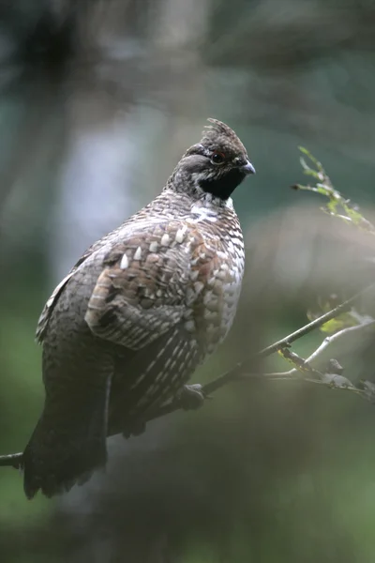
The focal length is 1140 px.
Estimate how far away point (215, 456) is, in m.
0.726
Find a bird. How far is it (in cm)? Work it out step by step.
Pixel: (140, 315)
Edges: (30, 498), (238, 138)
Size in the image = sqrt((238 - 30)**2 + (498 - 138)**2) = 416 px
Real size ~ 31.0 cm
Depth = focal length * real size / size in the image = 1140 * 31.0 / 416 = 85.0 cm
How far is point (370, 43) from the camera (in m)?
1.138
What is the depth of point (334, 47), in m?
1.148
